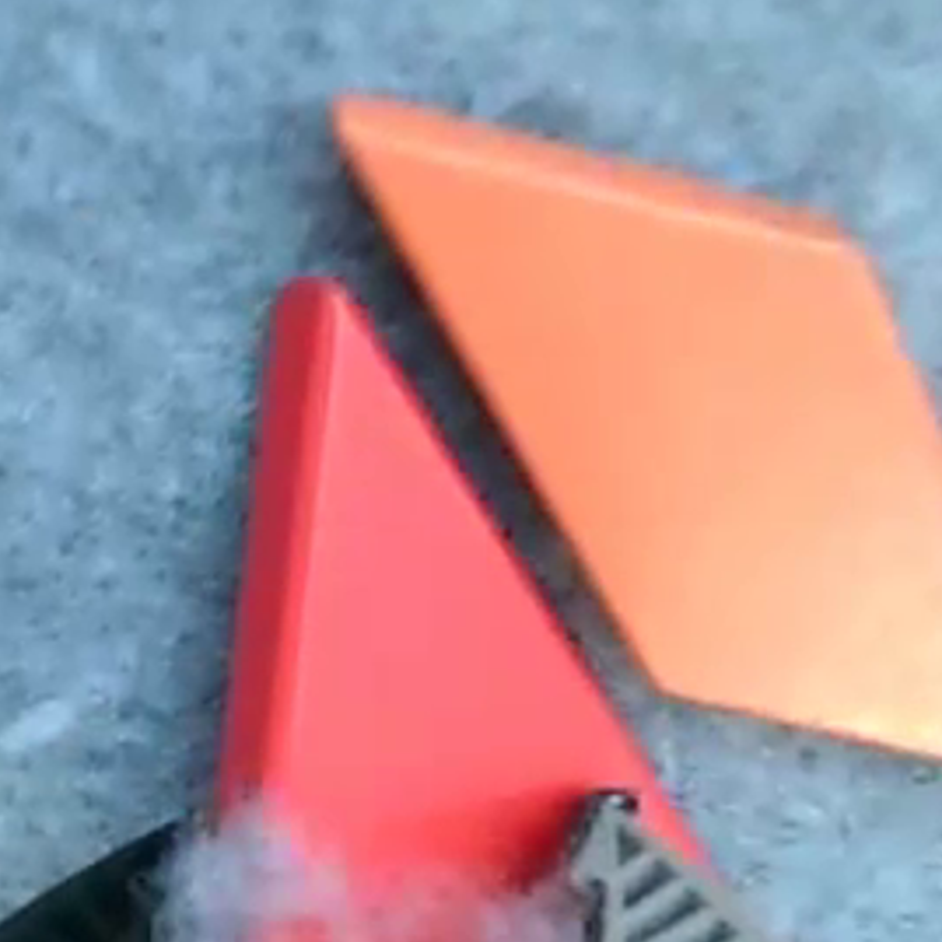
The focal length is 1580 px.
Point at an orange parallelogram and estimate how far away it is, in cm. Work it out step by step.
Position in the image: (702, 446)
Edges: (562, 528), (898, 333)
Size in the image = sqrt((898 - 562)^2 + (528 - 333)^2) = 388 px
True size ≈ 2.5 cm
Distance = focal length * true size / size in the image = 1580 * 2.5 / 388 = 10.2 cm
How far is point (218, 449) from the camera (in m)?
0.108
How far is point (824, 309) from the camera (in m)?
0.101
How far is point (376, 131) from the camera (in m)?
0.095
